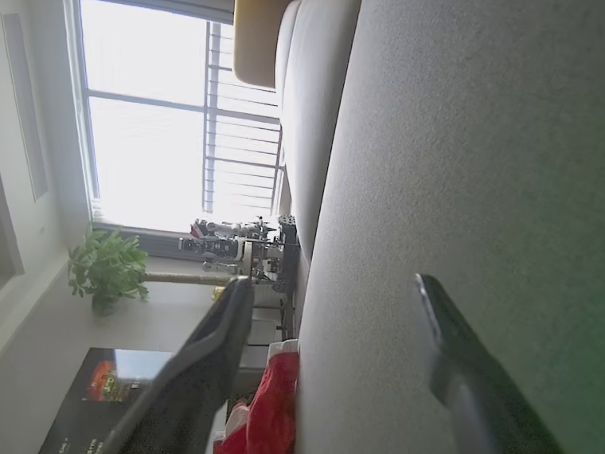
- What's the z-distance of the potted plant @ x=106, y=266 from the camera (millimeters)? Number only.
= 3481
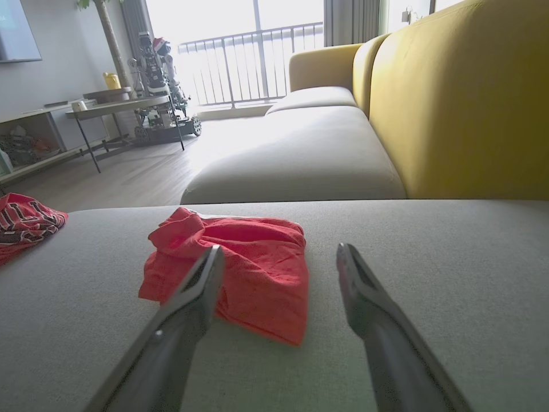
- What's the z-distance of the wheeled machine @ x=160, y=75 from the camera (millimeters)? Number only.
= 2606
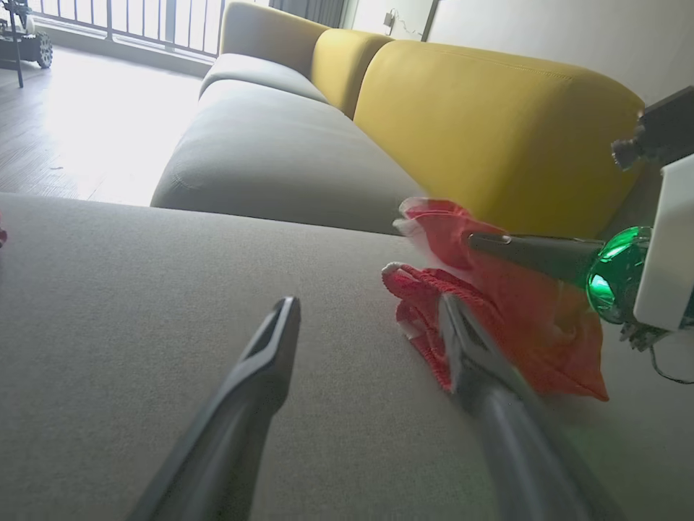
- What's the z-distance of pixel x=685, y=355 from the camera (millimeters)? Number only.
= 404
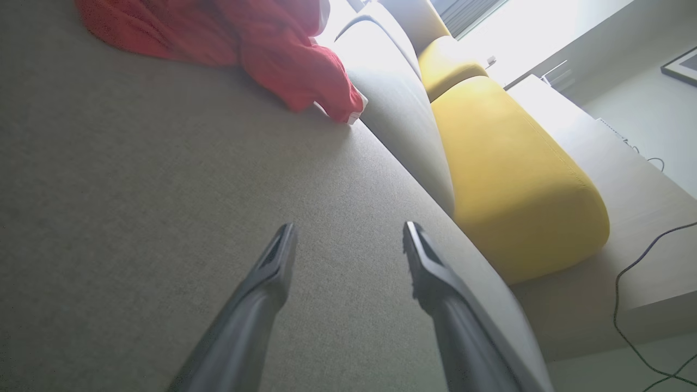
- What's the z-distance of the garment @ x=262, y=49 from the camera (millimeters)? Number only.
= 234
